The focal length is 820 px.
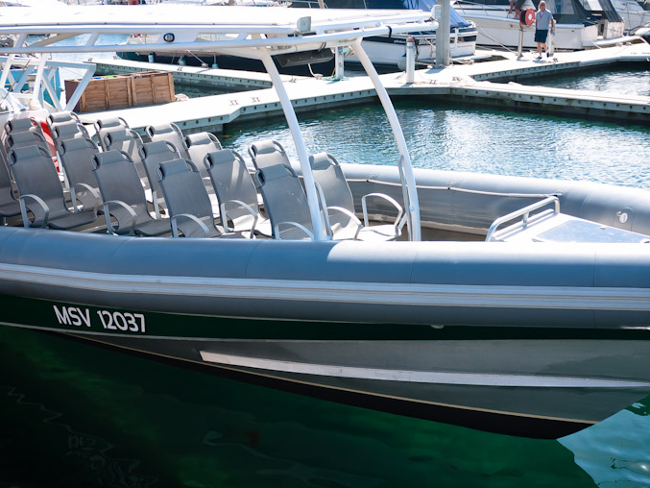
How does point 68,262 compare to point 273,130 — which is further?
point 273,130

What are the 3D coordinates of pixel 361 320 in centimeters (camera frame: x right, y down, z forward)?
(19, 40, 433)

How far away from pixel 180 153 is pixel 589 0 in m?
19.7

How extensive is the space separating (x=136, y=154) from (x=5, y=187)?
1052 millimetres

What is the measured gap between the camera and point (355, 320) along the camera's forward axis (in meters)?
4.34

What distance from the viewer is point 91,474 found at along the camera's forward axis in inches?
187

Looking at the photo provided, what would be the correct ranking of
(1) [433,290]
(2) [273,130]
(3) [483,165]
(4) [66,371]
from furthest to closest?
1. (2) [273,130]
2. (3) [483,165]
3. (4) [66,371]
4. (1) [433,290]

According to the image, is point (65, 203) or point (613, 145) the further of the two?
point (613, 145)

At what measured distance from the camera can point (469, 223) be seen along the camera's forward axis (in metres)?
5.84

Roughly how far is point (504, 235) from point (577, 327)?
90 cm

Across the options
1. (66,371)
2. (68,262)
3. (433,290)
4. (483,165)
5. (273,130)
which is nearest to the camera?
(433,290)

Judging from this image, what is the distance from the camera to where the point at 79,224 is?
5.76m

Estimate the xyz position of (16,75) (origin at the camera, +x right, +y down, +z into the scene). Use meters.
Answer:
(-5.07, -2.77, 13.56)

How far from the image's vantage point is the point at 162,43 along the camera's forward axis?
4547mm

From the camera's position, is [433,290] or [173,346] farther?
[173,346]

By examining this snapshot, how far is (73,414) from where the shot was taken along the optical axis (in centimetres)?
538

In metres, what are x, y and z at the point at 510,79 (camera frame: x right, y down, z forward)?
(4.05, -3.60, 17.96)

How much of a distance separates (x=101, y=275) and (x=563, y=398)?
8.81ft

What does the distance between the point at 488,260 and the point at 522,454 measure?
1437mm

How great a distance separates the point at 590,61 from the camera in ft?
63.2

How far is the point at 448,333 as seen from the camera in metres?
4.30

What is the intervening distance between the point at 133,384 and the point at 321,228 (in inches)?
76.4

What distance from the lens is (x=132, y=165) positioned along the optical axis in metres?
5.90
